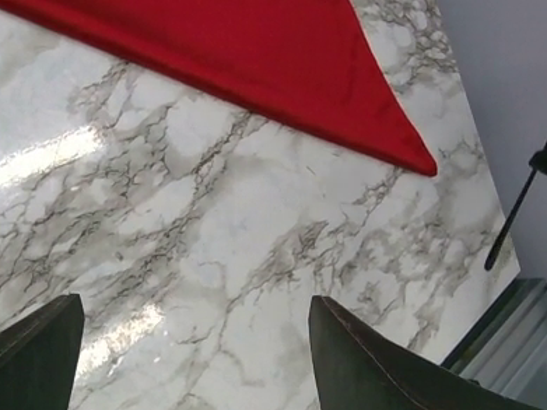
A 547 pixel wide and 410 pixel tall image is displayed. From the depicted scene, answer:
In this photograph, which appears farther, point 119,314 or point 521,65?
point 521,65

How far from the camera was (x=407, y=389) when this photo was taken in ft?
0.275

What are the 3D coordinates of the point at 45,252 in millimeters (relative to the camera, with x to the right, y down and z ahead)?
(-144, 30, 333)

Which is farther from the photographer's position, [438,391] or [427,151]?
[427,151]

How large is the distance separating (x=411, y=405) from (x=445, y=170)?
0.597 meters

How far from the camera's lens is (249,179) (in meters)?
0.451

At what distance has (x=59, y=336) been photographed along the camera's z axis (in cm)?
12.1

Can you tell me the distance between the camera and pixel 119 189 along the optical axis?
0.372m

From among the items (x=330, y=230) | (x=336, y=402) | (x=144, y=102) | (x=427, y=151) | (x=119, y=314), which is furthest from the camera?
(x=427, y=151)

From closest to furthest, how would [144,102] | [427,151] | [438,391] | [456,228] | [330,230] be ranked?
[438,391] → [144,102] → [330,230] → [427,151] → [456,228]

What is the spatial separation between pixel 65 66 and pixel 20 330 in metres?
0.288

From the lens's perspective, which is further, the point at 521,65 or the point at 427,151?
the point at 521,65

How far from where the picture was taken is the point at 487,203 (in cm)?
69.7

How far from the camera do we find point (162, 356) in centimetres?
37.9

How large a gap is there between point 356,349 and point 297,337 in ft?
1.223

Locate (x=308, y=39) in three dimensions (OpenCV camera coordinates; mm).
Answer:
(30, -149, 513)

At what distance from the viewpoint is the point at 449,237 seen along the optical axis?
2.082 ft

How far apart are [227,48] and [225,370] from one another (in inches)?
10.04

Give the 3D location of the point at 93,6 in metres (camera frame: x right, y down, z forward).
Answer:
(-0.124, -0.136, 0.371)

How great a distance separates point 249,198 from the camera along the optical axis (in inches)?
17.67

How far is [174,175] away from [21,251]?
0.125 meters

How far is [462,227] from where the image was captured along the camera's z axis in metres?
0.654

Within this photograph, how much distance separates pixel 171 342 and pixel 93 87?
18.7 cm
